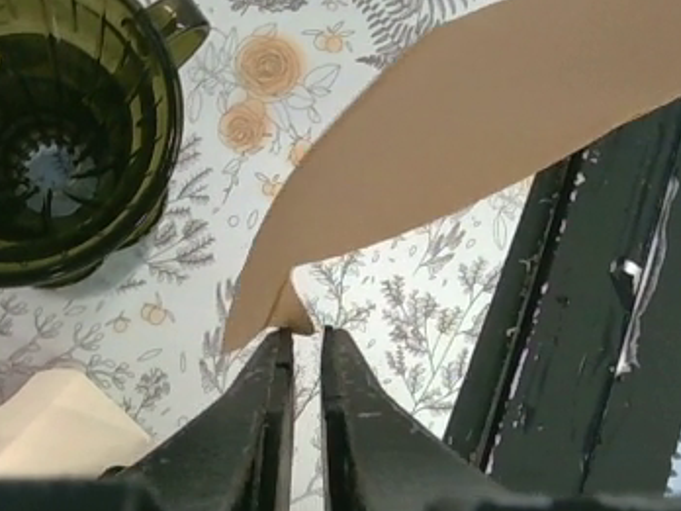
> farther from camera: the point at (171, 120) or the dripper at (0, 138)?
Looking at the point at (171, 120) and the dripper at (0, 138), the one further back is the dripper at (0, 138).
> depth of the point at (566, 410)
The point at (566, 410) appears at a camera distance of 47.1 centimeters.
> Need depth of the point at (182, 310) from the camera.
Measured from the camera, the point at (182, 310) is 43.1 centimeters away.
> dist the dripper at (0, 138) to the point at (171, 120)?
The direct distance between the dripper at (0, 138) and the point at (171, 120) works out to 9.2 centimeters.
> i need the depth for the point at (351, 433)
The point at (351, 433) has a depth from the camera of 9.2 centimeters.
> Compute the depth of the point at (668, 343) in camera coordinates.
The point at (668, 343) has a depth from the camera of 48.8 centimeters.
